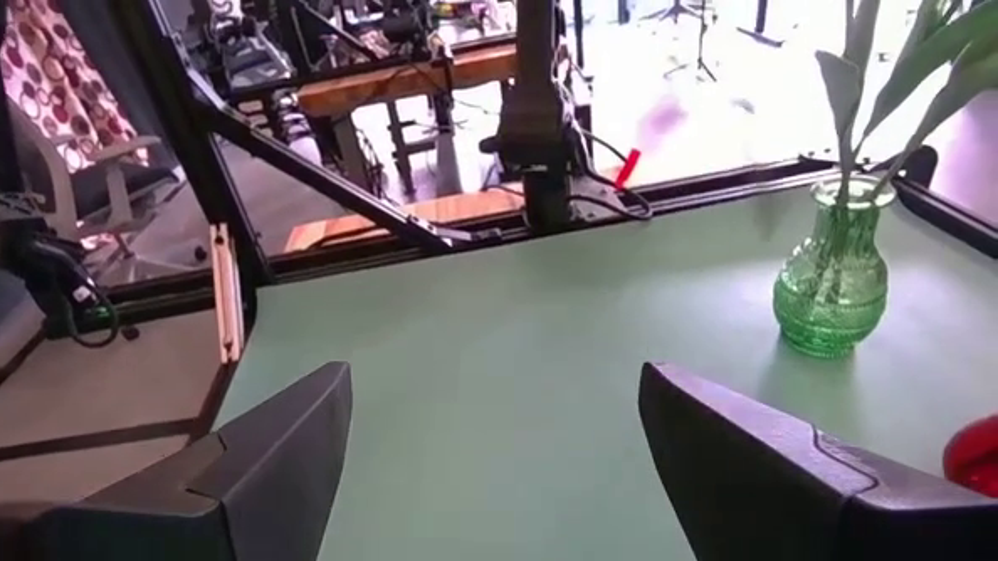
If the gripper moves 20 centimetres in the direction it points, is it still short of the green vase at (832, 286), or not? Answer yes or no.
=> yes
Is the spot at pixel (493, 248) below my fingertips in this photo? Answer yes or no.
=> no
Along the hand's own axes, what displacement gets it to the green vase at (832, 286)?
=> 26.1 centimetres to the right, then 7.6 centimetres down, then 27.8 centimetres forward
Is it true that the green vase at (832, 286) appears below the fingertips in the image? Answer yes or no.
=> no
